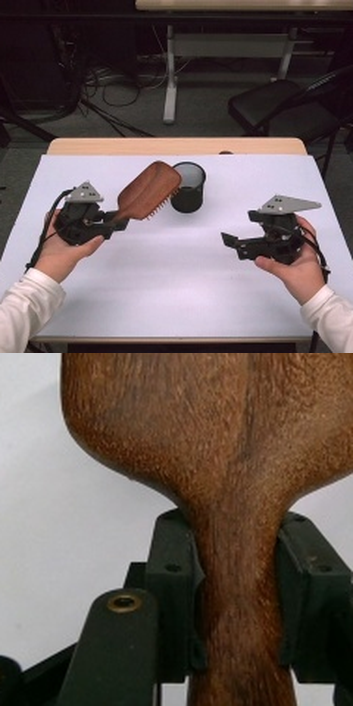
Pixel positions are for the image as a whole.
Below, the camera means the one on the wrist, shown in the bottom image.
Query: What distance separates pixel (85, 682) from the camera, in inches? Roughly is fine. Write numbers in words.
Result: Two inches
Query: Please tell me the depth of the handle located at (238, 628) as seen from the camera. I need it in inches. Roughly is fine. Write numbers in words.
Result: Three inches
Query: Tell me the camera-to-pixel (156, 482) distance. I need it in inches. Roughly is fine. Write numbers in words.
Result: Four inches
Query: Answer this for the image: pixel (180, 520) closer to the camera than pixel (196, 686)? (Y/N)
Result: N
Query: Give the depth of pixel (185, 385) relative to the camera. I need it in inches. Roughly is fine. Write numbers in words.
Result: Four inches
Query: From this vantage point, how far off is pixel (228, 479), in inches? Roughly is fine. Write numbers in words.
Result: Four inches
